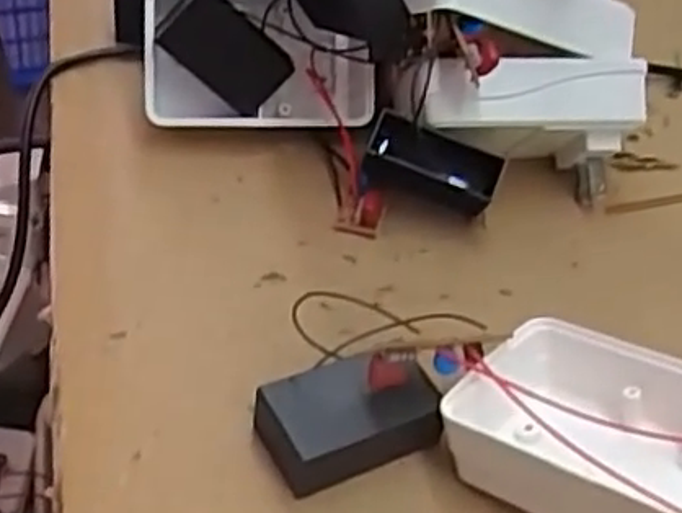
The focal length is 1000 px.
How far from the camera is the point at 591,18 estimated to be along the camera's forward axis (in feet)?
1.203

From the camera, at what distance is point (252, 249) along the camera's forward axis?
0.355 metres

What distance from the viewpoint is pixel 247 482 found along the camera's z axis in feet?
0.937

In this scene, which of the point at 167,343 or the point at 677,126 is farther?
the point at 677,126

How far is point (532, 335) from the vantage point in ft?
1.028

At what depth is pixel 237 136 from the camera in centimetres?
39.9

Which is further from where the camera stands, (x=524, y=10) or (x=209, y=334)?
(x=524, y=10)

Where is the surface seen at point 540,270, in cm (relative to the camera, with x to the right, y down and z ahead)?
(7.2, 0.5, 36.5)

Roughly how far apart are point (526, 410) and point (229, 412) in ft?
0.285

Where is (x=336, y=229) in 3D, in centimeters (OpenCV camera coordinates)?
(-0.2, -1.0, 36.7)

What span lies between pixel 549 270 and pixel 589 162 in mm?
50

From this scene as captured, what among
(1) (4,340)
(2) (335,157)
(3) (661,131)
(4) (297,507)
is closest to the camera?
(4) (297,507)

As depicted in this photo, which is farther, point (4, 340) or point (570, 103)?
point (4, 340)

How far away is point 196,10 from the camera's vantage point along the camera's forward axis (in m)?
0.375

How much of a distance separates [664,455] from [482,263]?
0.104 metres

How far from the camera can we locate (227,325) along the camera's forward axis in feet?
1.073

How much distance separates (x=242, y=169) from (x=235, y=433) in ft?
0.413

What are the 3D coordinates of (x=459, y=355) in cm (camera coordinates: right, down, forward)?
(3.4, 2.8, 29.2)

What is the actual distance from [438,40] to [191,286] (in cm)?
12.2

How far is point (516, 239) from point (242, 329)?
0.377ft

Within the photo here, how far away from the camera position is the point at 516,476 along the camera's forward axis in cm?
27.3

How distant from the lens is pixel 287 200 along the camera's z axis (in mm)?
378

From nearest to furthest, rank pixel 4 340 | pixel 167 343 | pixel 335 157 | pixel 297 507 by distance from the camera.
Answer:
pixel 297 507 → pixel 167 343 → pixel 335 157 → pixel 4 340
